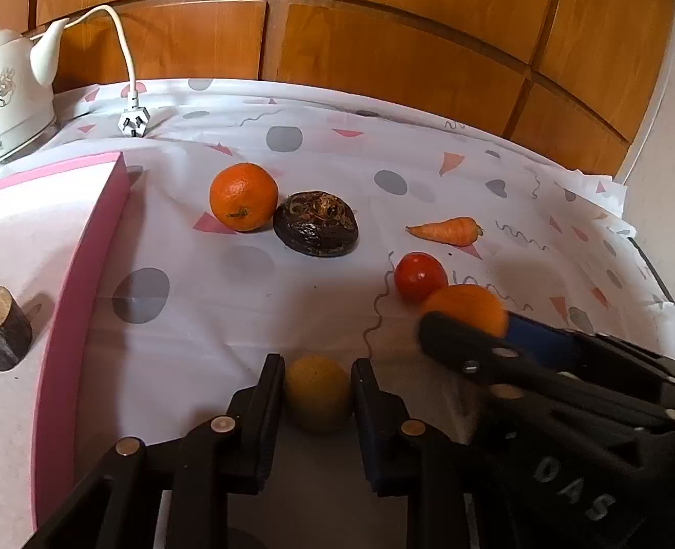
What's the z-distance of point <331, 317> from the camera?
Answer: Roughly 5.8 inches
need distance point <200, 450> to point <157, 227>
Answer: Roughly 5.3 inches
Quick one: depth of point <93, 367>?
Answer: Roughly 3.7 inches
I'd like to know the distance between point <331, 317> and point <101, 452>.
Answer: Roughly 4.6 inches
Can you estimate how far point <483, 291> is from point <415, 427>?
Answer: Roughly 3.4 inches
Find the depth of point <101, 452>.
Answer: Roughly 2.9 inches
